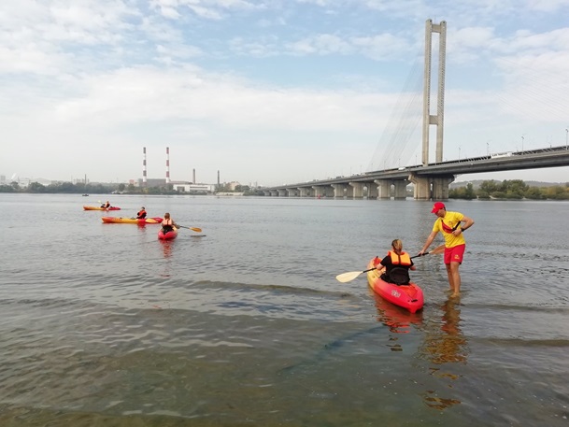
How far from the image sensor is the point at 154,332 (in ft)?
27.6

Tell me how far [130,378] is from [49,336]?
2.84 m

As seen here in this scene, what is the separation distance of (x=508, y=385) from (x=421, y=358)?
143 centimetres

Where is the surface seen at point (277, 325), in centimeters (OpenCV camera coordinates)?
(-17, 249, 897)

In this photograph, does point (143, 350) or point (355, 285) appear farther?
point (355, 285)

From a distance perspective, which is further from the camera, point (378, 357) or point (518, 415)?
point (378, 357)

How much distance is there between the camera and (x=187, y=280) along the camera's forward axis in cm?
1367

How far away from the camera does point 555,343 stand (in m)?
7.98

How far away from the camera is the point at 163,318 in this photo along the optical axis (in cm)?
939

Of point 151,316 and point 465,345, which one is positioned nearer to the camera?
point 465,345

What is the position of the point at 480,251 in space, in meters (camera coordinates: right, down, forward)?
(10.57, 2.07, 21.84)

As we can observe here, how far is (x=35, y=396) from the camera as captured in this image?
5737 mm

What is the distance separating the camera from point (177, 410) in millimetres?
5474

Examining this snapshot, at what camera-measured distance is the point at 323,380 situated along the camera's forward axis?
6359 millimetres

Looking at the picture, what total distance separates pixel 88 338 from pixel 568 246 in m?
27.2

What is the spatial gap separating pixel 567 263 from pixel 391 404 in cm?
1715

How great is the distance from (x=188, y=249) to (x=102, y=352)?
14.3m

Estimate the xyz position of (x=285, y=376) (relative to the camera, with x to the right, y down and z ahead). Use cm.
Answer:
(1, 261, 649)

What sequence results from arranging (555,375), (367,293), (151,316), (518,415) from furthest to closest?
(367,293), (151,316), (555,375), (518,415)

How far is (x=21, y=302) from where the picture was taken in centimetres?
1059

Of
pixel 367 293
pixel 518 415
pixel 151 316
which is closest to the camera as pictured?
pixel 518 415

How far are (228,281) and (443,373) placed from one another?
8272 millimetres

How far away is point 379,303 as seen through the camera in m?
11.0
